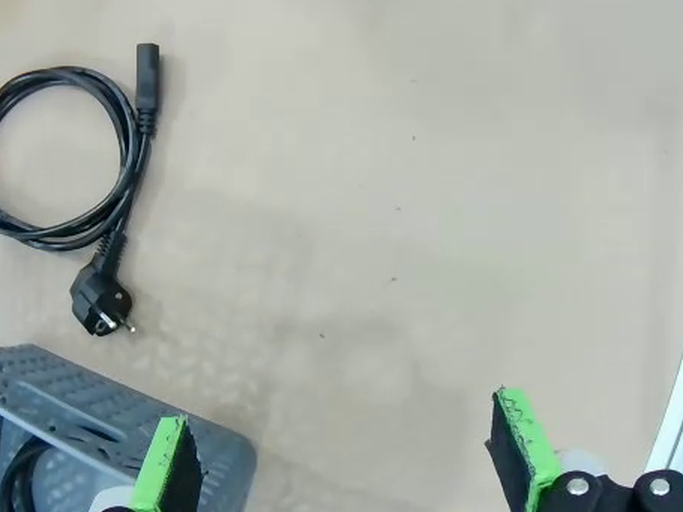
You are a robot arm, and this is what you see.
camera to pixel (111, 259) distance pls
Reply in plain English. Answer: Somewhere near 0.337 m.
What's the distance between pixel (222, 234) and pixel (215, 198)? Reply in plain English. Answer: Straight line: 0.024 m.
distance from pixel (111, 259) to pixel (598, 150)? Reply in plain English. Answer: About 0.327 m apart.
Please report the distance between the lens and pixel (505, 137). Reply in plain English. Answer: It's about 0.328 m away.
Tell me how far into the scene pixel (215, 198) sits, measured from the camera. Reply in plain English. Answer: It's about 0.343 m away.
Please report the distance between the lens and pixel (433, 174). Reply in plain English. Answer: It's 0.332 m away.
What is the true 3D distance from pixel (505, 137) to pixel (433, 174)? Reply in plain English. Answer: 0.053 m or so.
